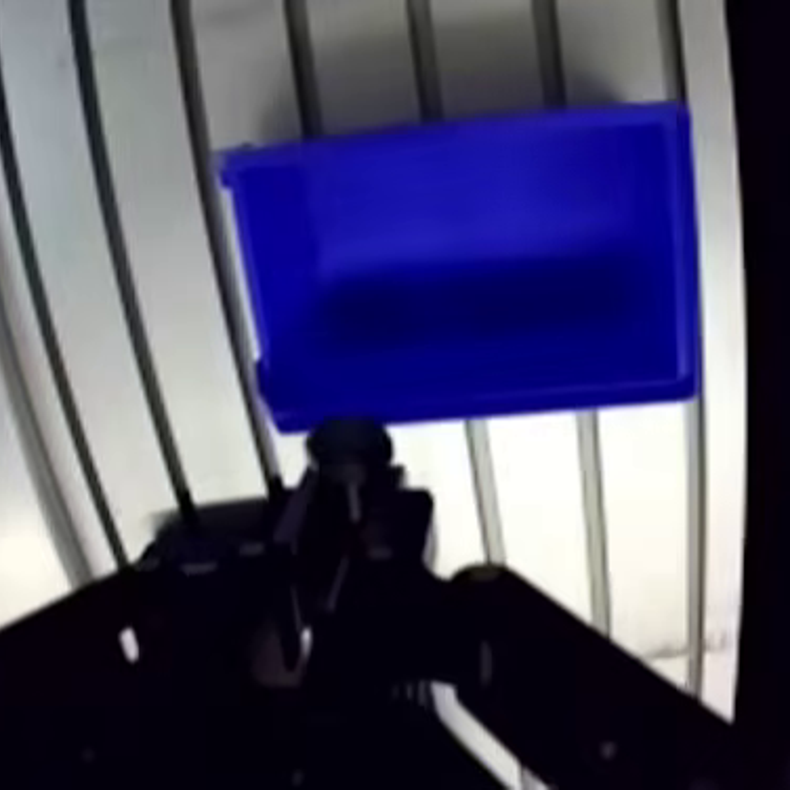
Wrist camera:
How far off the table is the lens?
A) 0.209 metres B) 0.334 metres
B)
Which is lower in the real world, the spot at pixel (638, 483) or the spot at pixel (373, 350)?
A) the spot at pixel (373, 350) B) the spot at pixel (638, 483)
B)
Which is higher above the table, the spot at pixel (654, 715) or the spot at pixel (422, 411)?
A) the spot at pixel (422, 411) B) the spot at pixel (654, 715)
B)
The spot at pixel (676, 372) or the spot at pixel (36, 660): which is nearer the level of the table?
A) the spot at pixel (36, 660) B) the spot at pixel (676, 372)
B)
